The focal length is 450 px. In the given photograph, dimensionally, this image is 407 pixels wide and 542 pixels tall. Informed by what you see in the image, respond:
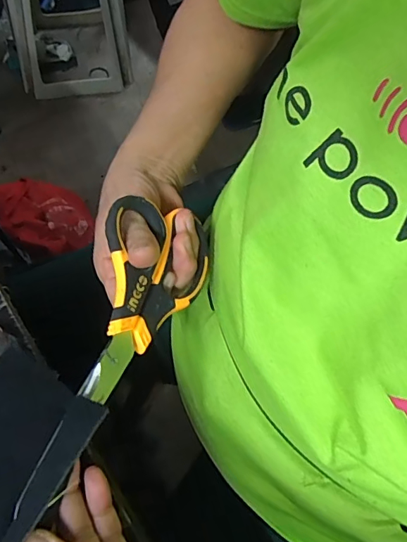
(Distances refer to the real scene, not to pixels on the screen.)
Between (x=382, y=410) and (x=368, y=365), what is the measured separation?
20 mm

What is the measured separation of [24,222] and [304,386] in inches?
30.89

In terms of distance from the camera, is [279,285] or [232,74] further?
[232,74]

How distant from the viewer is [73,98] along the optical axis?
131.3 cm

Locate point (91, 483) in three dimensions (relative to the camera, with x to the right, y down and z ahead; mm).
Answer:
(-61, 111, 240)

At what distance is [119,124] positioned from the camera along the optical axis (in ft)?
4.206

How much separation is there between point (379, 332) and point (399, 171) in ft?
0.248

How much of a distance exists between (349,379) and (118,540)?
0.143 meters

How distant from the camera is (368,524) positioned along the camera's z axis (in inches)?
11.99

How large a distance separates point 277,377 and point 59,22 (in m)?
1.543

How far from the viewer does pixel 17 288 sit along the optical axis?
521mm

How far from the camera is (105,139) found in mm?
1267

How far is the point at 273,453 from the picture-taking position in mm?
313

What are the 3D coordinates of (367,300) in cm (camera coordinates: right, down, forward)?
(7.7, 1.3, 23.4)

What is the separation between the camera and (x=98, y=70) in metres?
1.383

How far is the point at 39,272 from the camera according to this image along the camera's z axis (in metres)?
0.552

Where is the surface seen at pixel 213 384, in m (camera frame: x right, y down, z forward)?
(0.004, 0.079, 0.331)

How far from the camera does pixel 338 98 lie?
21.1cm

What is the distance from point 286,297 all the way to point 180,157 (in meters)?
0.157
